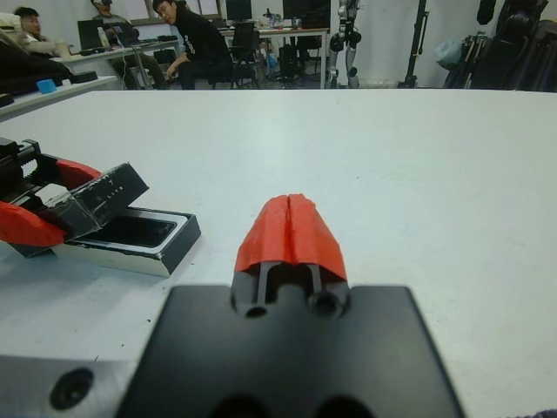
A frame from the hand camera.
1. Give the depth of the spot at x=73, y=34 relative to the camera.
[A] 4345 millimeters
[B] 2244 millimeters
[B]
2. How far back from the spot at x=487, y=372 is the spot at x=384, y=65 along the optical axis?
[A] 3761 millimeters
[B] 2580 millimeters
[B]
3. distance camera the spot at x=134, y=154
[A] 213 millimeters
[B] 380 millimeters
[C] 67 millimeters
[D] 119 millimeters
[B]
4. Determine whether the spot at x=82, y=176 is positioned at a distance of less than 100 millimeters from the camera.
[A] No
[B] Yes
[A]
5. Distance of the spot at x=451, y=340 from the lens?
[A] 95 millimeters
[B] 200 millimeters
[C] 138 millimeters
[C]
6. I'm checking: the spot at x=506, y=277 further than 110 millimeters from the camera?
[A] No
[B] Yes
[B]
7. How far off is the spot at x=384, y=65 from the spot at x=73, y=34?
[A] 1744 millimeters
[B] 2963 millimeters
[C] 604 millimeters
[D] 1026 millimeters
[B]
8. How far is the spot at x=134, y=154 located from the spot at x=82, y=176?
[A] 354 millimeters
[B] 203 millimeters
[B]
